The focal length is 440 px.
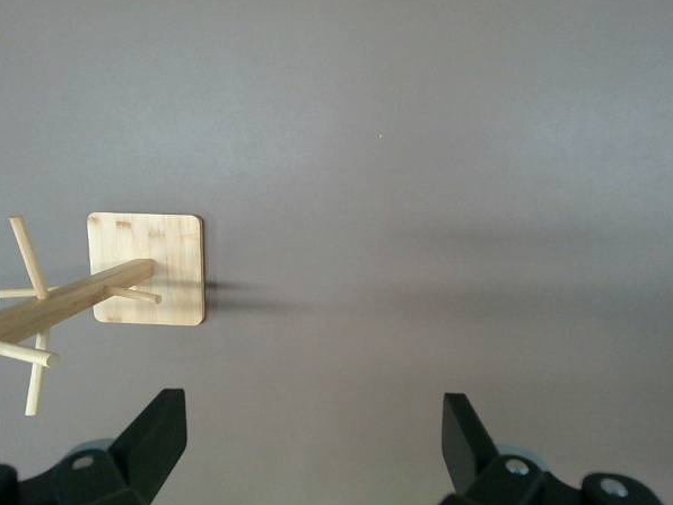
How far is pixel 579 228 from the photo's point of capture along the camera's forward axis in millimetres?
601

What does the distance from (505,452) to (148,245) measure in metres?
0.61

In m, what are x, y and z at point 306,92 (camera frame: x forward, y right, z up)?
(0.583, -0.040, 0.214)

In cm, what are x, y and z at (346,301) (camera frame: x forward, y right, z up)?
(62.8, 1.4, -6.9)

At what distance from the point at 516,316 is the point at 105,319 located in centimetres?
59.3

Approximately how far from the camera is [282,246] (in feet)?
2.03

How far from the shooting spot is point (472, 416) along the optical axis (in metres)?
0.13

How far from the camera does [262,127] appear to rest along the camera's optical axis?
0.59 meters

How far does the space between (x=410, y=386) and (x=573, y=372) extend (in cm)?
24.0

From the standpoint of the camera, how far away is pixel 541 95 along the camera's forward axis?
574 millimetres

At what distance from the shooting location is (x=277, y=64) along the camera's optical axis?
0.58m

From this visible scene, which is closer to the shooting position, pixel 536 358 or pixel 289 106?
pixel 289 106

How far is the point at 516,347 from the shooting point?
0.63 metres

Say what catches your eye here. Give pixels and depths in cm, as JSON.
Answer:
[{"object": "table", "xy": [314, 420], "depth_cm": 66.0}]

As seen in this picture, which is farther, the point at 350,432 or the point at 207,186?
the point at 350,432

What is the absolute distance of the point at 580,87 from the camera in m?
0.57

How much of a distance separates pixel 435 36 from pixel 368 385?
19.40 inches
